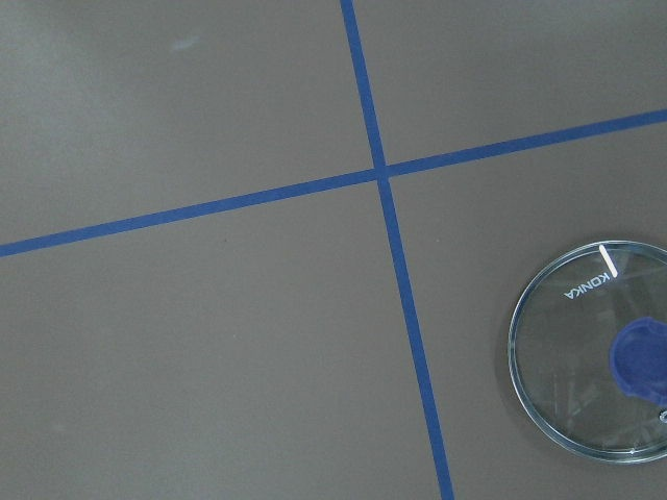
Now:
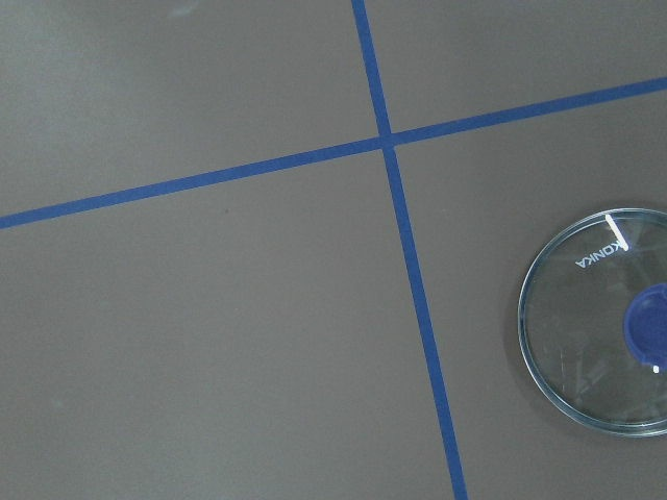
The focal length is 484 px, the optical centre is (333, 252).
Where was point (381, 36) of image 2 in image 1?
[377, 71]
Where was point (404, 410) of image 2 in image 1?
[398, 436]
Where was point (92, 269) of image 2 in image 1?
[93, 295]
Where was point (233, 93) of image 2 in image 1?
[233, 125]
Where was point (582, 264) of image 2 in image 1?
[570, 295]
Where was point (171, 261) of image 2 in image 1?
[171, 289]
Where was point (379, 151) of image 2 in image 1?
[374, 182]
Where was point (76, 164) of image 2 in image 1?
[79, 192]
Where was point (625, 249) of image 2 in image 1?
[613, 281]
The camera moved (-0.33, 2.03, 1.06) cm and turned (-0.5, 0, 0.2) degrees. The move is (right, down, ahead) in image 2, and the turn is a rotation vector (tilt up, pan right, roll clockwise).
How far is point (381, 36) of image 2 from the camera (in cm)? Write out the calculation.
Match in image 1: (377, 71)
Lens distortion: small
With the camera's turn undone = (377, 71) rotated by (0.5, 0, -0.2) degrees = (377, 66)
Shift in y = 66 - 36 = 30 px
Pixels from centre = 66 - 252 = -186 px
Depth = (focal length * move down - pixels from centre * move ahead) / shift = (484 * 2.03 - (-186) * 1.06) / 30 = (982.52 - (-197.16)) / 30 = 1179.68 / 30 = 39.3 cm
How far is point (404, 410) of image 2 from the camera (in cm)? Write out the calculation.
Match in image 1: (398, 436)
Lens distortion: small
With the camera's turn undone = (398, 436) rotated by (0.5, 0, -0.2) degrees = (398, 431)
Shift in y = 431 - 410 = 21 px
Pixels from centre = 431 - 252 = 179 px
Depth = (focal length * move down - pixels from centre * move ahead) / shift = (484 * 2.03 - 179 * 1.06) / 21 = (982.52 - 189.74) / 21 = 792.78 / 21 = 37.8 cm
